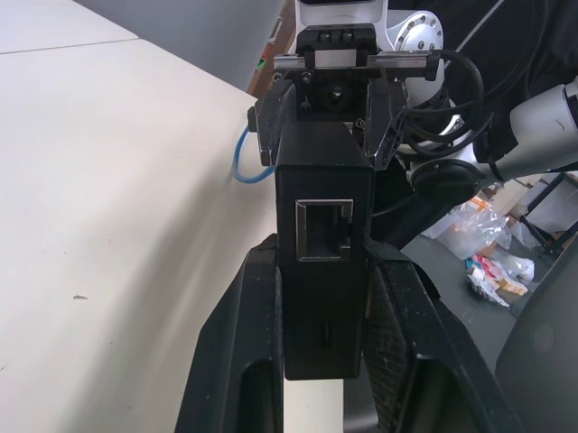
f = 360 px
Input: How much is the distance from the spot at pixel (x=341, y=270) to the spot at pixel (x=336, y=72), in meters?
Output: Approximately 0.123 m
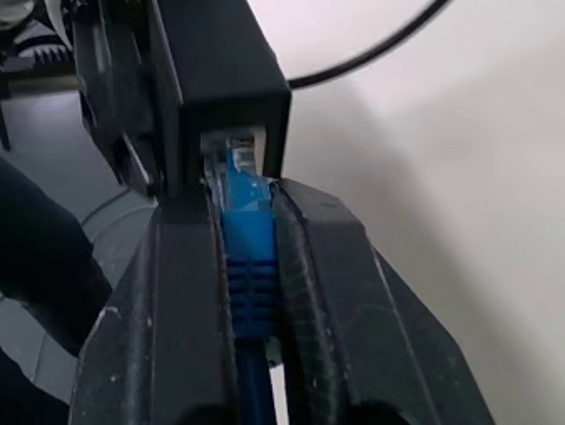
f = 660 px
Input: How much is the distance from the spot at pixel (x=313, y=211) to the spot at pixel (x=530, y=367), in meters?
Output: Approximately 0.177 m
